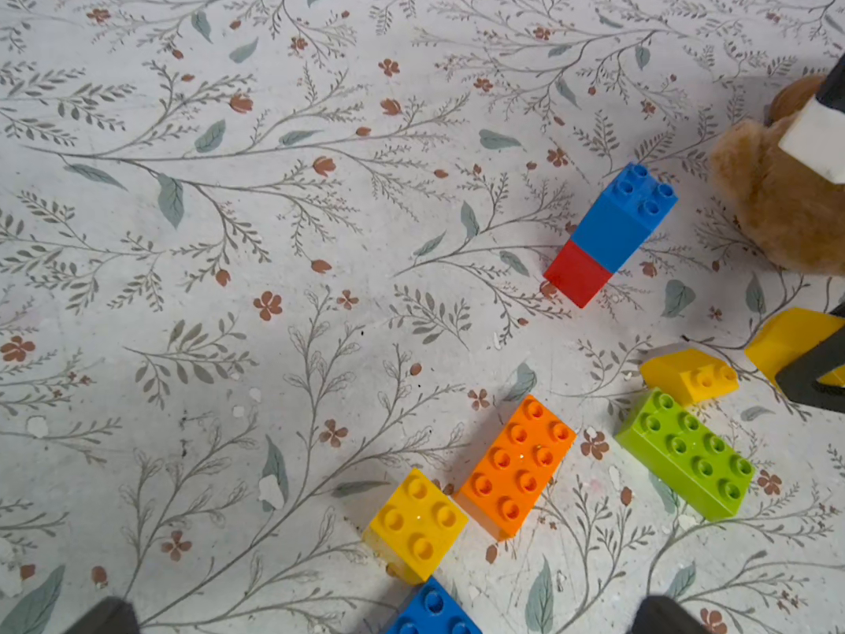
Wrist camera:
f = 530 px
> If the lego @ column 664, row 436 were turned to face toward the small yellow brick @ column 416, row 524, which way would it face in the image, right or left?
left
> Coming at the lego @ column 664, row 436 from the side opposite the small yellow brick @ column 416, row 524: is that the left or right in the camera image?
right
